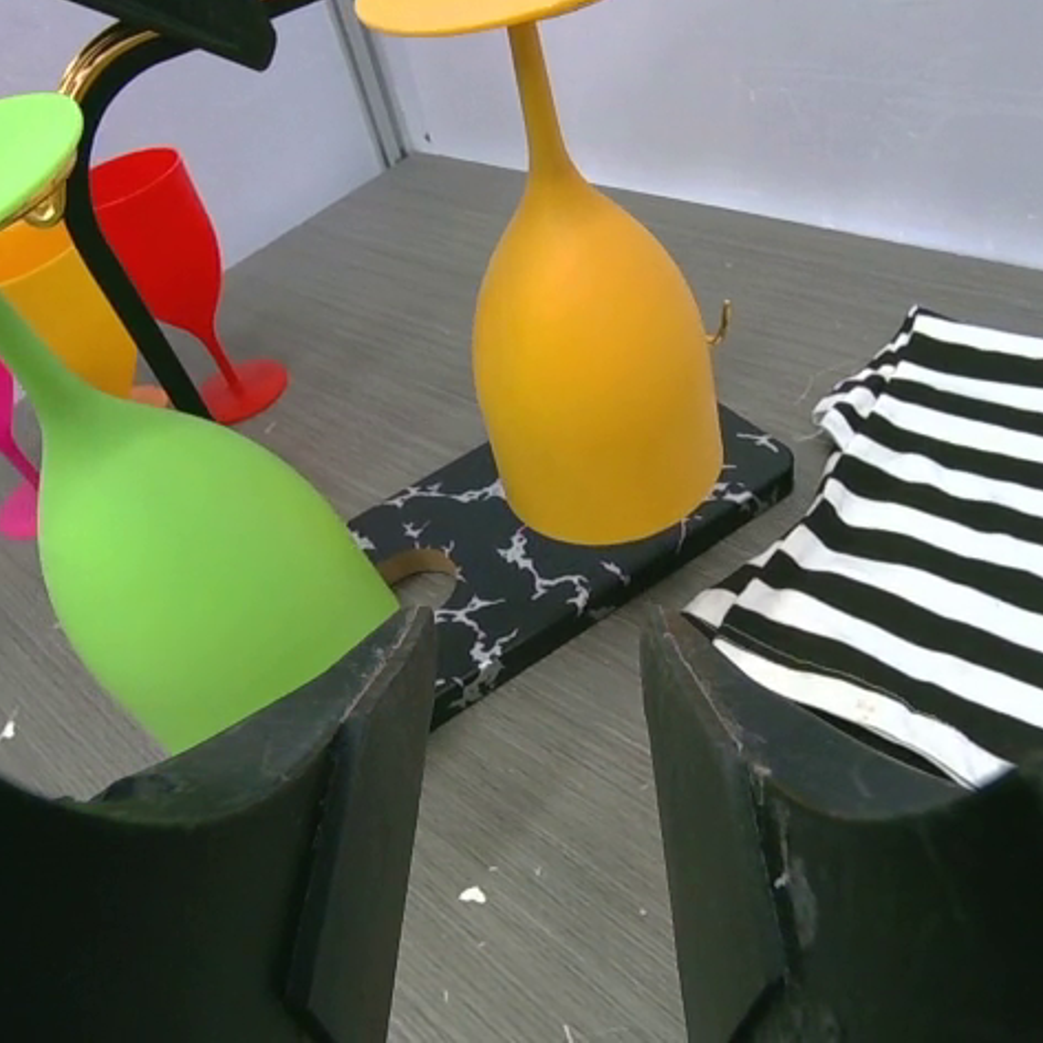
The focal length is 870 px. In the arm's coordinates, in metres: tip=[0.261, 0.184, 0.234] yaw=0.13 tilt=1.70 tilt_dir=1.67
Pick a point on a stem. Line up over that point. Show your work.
Stem: at (552, 162)
Spot straight below the gripper: (658, 1034)
Error right in the image ~ 0.008 m (measured parallel to the ground, though from here the point appears left of the landing spot)
Error up in the image ~ 0.158 m
Image right, in the arm's axes = (cos(yaw), sin(yaw)) = (cos(0.13), sin(0.13)) = (0.992, 0.130)
Image up, in the arm's axes = (-sin(yaw), cos(yaw)) = (-0.130, 0.992)
Move = error right * image right + error up * image up = 0.008 * (0.992, 0.130) + 0.158 * (-0.130, 0.992) = (-0.013, 0.158) m
New position = tip + move = (0.261, 0.184) + (-0.013, 0.158) = (0.248, 0.342) m
Length of the move = sqrt((-0.013)**2 + 0.158**2) = 0.159 m
Lined up before moving (within 0.02 m)? 0.159 >= 0.02, so no
